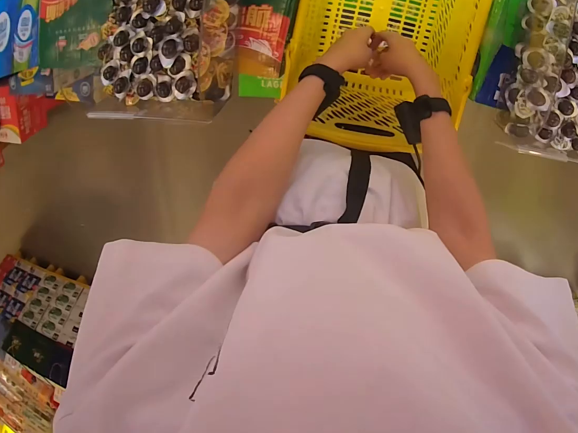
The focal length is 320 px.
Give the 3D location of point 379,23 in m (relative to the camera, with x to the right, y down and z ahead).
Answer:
(0.172, -0.421, 0.588)

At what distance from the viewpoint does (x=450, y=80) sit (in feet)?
1.565

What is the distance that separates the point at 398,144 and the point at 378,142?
38 millimetres

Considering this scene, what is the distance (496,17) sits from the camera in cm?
34.6

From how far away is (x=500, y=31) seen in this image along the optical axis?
351 millimetres

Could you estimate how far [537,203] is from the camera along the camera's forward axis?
171.7 centimetres

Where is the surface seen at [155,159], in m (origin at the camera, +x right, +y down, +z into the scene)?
(-0.811, -0.319, 1.779)

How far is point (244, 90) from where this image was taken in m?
1.086

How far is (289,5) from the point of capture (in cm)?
39.6

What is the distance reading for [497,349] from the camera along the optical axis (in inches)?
7.23

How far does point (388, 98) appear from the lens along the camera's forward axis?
66.1 cm

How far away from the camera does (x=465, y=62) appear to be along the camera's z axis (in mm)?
426

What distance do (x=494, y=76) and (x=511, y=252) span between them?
6.826 feet

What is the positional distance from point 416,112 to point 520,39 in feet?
0.678

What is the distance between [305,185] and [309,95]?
0.381 feet

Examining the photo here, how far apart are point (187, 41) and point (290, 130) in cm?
19.9

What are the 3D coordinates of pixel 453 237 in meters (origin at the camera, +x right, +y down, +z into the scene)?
(0.197, 0.028, 0.351)
